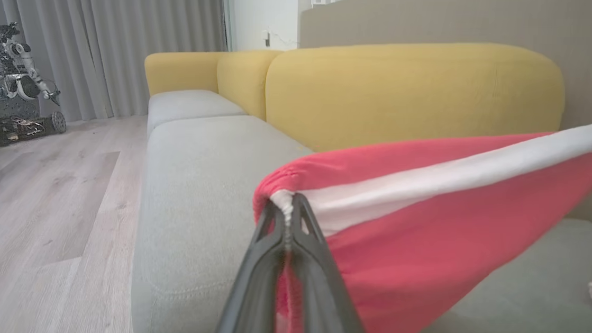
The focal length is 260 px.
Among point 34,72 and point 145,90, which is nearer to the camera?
point 34,72

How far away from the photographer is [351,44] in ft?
4.015

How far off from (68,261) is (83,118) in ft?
8.752

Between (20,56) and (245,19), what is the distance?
6.616ft

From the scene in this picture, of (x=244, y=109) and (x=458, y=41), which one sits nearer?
(x=458, y=41)

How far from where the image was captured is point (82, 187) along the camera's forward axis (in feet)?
4.400

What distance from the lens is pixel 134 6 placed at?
2.701m

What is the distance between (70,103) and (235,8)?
206.8cm

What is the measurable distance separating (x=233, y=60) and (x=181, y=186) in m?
1.530

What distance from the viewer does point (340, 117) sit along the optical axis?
0.828m

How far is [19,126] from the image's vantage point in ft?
6.814

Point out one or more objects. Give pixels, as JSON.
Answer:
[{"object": "red-and-white garment", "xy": [423, 237]}]

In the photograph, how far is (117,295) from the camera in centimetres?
72.5

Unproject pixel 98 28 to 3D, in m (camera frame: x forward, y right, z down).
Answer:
(2.615, -2.071, -1.449)

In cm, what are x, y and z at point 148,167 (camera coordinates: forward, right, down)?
(79.3, -46.4, 0.1)

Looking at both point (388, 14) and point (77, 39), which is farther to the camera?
point (77, 39)

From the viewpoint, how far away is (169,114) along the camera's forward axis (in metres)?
1.393

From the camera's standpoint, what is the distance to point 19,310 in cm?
64.8
